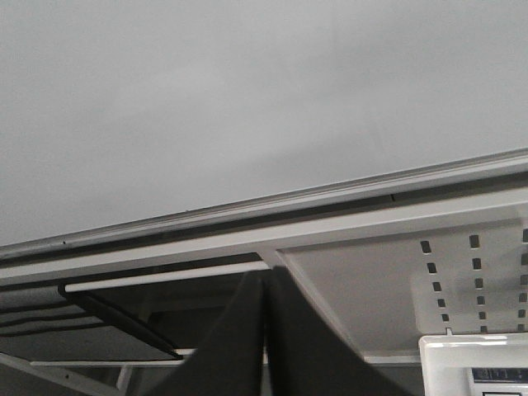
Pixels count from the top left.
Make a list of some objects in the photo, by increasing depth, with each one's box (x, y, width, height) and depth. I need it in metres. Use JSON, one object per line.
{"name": "gray perforated metal panel", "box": [283, 219, 245, 134], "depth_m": 0.343}
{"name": "white electronic device", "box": [420, 333, 108, 63], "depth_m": 0.476}

